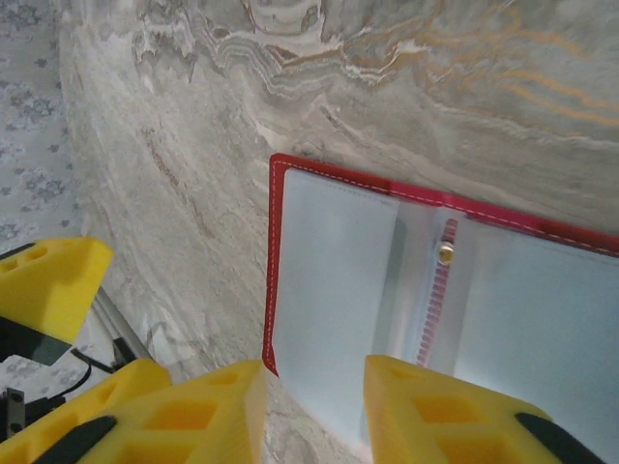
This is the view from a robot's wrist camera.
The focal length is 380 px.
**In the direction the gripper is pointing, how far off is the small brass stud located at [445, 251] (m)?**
About 0.025m.

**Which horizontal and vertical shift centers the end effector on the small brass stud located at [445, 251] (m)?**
0.037m right, 0.021m up.

